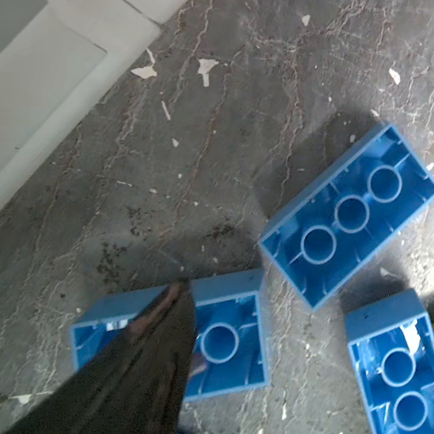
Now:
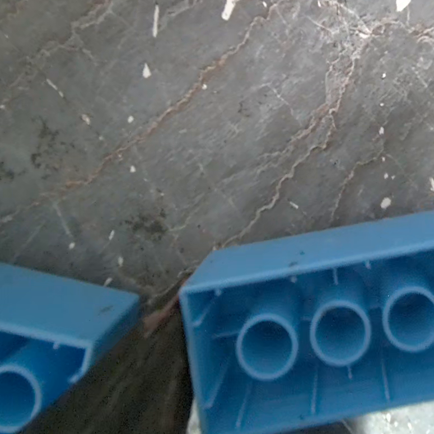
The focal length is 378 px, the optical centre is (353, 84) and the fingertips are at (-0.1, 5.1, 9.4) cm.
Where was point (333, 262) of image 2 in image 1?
[329, 179]
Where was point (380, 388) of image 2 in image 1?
[386, 227]
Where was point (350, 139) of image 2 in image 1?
[314, 114]
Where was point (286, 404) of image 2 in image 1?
[344, 265]
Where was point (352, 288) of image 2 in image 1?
[350, 186]
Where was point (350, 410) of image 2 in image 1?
[378, 247]
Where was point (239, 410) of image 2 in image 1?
[322, 284]
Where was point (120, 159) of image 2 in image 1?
[186, 202]
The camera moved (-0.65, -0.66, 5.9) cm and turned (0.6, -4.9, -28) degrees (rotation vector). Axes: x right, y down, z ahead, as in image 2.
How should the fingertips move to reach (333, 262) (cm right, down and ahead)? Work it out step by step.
Same point in image 1: (329, 179)
Lens distortion: small
With the camera's turn undone = (329, 179) rotated by (-0.6, 4.9, 28) degrees = (318, 168)
Parallax in y = 168 - 262 = -94 px
Pixels from centre = 168 - 84 = 84 px
Depth = (focal length × move down - pixels from centre × move ahead) / parallax = (378 × (-0.66) - 84 × 5.9) / (-94) = (-249.48 - 495.6) / (-94) = -745.08 / (-94) = 7.9 cm
Right of the camera ≈ -0.4 cm
Down from the camera ≈ 3.5 cm
Offset = (right, down, depth) - fingertips = (-0.4, 3.5, 7.9) - (-0.1, 5.1, 9.4) = (-0.3, -1.6, -1.5) cm
Would closing now pinch that exact spot? no
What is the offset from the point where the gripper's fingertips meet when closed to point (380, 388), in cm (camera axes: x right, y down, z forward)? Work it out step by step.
Same point in image 1: (386, 227)
Lens distortion: small
With the camera's turn undone = (386, 227) rotated by (-0.6, 4.9, 28) degrees = (345, 238)
Parallax in y = 238 - 388 = -150 px
Pixels from centre = 238 - 84 = 154 px
Depth = (focal length × move down - pixels from centre × move ahead) / parallax = (378 × (-0.66) - 154 × 5.9) / (-150) = (-249.48 - 908.6) / (-150) = -1158.08 / (-150) = 7.7 cm
Right of the camera ≈ 0.6 cm
Down from the camera ≈ 5.8 cm
Offset = (right, down, depth) - fingertips = (0.6, 5.8, 7.7) - (-0.1, 5.1, 9.4) = (0.7, 0.7, -1.7) cm
Would closing now pinch that exact spot? yes
